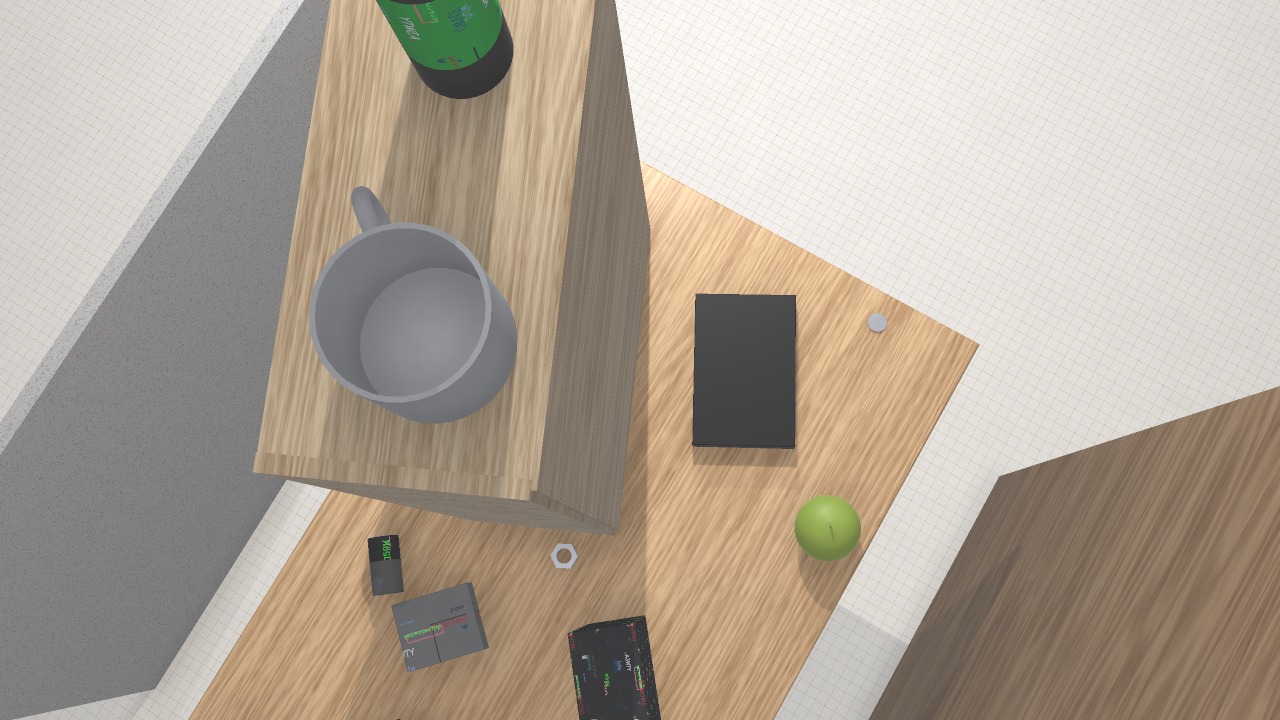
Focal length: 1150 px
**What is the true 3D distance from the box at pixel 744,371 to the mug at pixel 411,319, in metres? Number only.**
0.65

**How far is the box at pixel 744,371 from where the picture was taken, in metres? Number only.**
1.25

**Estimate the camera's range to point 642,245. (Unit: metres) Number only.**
1.21

